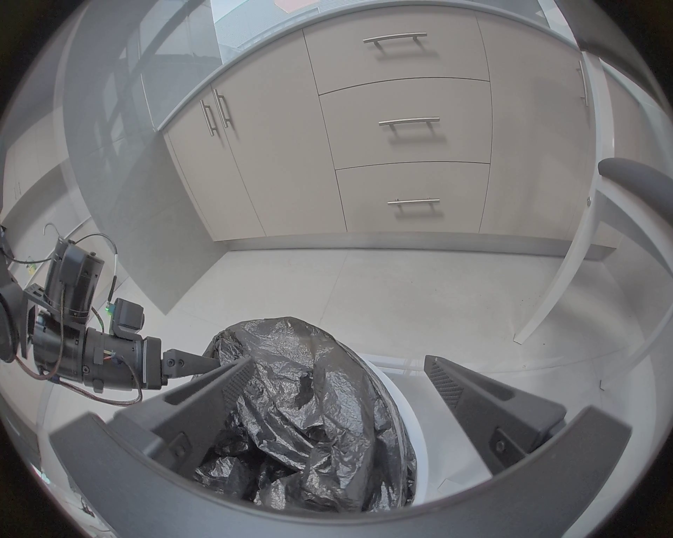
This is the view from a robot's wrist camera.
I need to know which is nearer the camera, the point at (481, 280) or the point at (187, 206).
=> Going with the point at (481, 280).
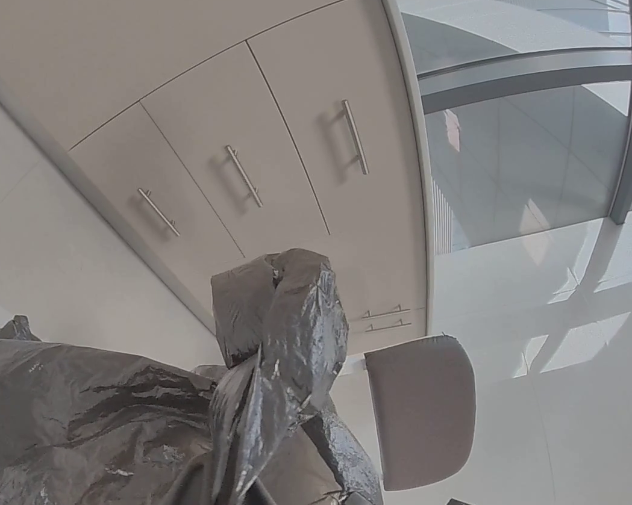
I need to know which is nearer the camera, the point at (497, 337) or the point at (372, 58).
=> Going with the point at (372, 58).
